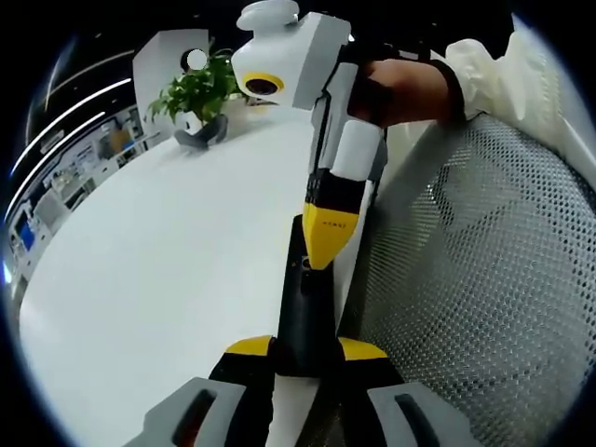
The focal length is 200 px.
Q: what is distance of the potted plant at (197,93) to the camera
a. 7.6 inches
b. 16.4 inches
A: b.
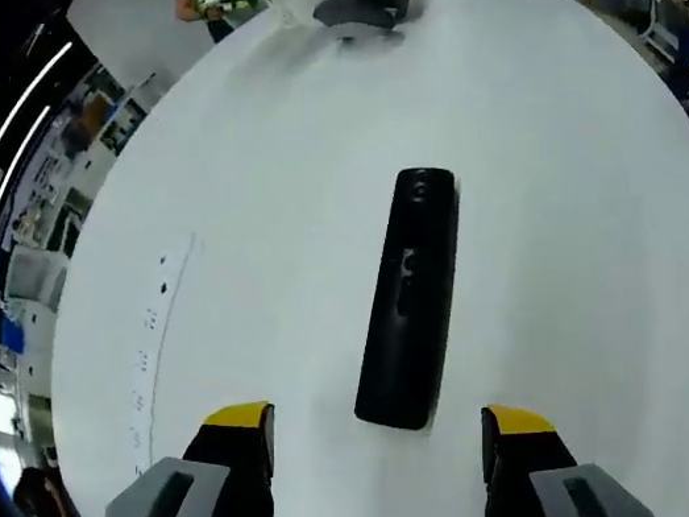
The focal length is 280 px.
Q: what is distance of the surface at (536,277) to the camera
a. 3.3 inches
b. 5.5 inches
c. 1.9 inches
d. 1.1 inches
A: b.
